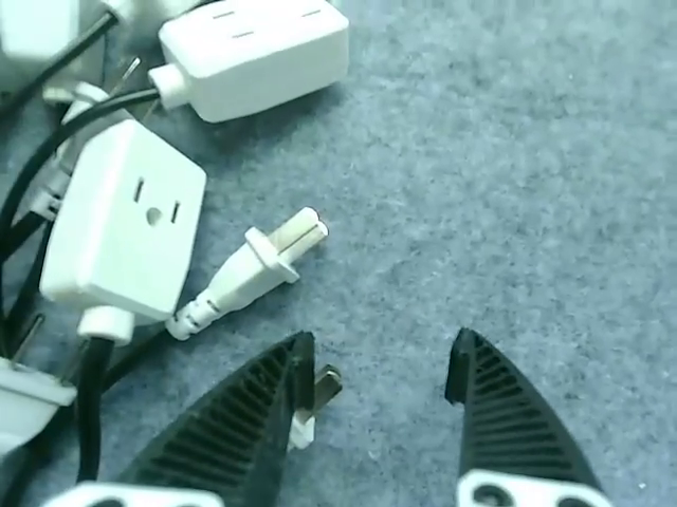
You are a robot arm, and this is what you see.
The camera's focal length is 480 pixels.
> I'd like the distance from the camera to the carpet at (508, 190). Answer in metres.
About 0.157 metres.
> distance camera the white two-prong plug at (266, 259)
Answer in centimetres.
It's 12.7 centimetres away.
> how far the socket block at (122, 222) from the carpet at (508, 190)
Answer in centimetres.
11.6 centimetres or so.
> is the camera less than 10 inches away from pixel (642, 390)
Yes.
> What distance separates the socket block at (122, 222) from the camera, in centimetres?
Estimated at 11.4 centimetres.
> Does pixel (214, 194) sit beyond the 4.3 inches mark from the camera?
Yes.
